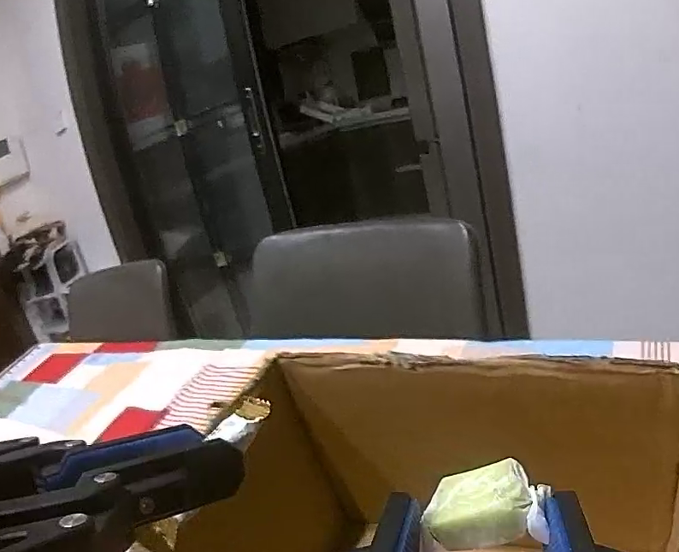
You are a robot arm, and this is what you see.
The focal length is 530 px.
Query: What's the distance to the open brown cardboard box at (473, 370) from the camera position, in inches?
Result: 9.7 in from the camera.
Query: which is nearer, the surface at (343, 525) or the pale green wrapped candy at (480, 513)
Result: The pale green wrapped candy at (480, 513) is the nearer one.
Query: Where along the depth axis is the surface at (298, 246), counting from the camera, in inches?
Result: Depth: 30.1 in.
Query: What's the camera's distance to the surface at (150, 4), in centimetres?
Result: About 164.6 cm from the camera.
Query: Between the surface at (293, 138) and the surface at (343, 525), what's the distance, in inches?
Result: Best guess: 132.8 in.
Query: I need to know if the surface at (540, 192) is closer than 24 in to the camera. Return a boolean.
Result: false
